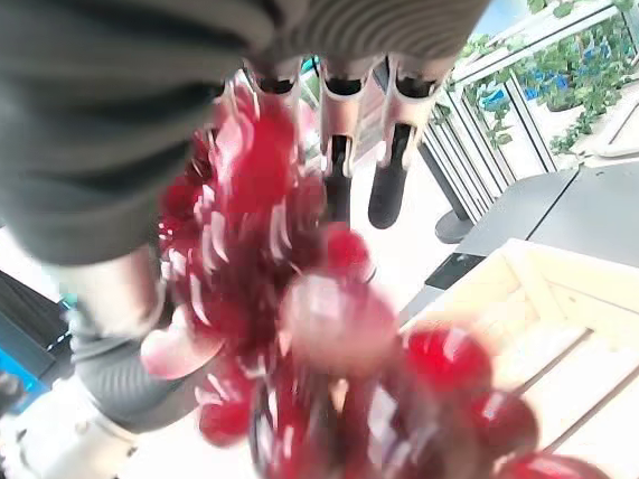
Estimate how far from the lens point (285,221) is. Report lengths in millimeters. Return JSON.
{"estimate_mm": 117}

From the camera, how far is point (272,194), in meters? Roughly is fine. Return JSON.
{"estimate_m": 0.12}

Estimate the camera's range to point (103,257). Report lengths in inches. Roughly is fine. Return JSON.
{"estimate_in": 4}

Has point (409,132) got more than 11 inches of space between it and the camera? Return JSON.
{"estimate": false}

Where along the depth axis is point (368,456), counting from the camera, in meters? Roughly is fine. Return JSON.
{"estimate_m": 0.06}

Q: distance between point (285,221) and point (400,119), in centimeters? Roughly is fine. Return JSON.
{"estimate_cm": 7}

